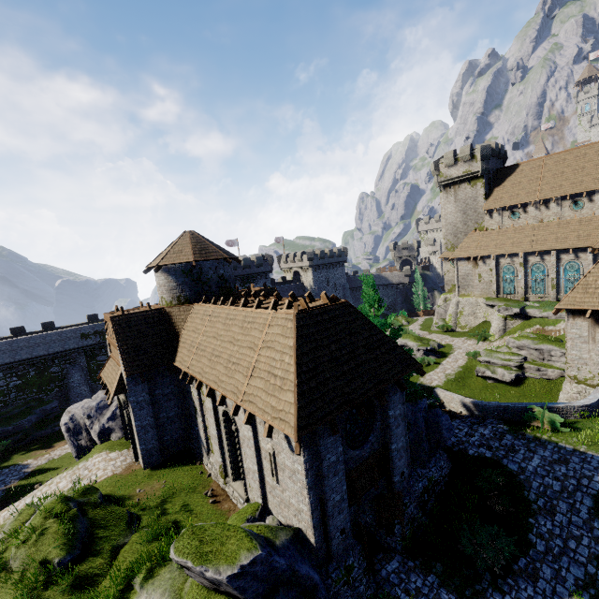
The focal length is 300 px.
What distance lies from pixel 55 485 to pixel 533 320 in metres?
43.9

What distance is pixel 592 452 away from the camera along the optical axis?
14.9 meters

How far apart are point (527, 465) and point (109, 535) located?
19446mm

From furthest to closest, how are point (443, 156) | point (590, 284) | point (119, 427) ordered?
1. point (443, 156)
2. point (119, 427)
3. point (590, 284)

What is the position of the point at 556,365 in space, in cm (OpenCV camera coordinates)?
(2111, 542, 2461)

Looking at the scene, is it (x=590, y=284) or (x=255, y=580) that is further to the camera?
(x=590, y=284)

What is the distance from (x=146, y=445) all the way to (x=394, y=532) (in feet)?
45.8

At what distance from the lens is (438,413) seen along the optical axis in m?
15.5

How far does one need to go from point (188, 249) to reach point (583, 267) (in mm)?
40110

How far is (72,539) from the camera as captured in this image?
467 inches

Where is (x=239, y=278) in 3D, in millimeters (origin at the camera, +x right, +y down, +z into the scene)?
(-10003, -3489, 49625)

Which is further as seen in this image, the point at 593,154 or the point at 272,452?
the point at 593,154

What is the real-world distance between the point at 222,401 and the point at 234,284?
11.0 metres

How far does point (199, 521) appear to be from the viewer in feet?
44.2

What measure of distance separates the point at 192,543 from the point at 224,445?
6.41m

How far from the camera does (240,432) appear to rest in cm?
1335

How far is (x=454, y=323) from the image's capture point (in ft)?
140

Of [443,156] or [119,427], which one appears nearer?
[119,427]

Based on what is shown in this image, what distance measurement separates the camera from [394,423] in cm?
1251

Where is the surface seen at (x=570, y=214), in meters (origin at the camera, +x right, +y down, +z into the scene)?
(31.41, -9.82, 34.72)

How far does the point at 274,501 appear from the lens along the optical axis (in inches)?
466

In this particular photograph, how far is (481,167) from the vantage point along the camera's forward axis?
132 feet

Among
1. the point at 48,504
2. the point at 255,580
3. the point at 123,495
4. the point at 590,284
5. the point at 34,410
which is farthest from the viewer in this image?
the point at 34,410
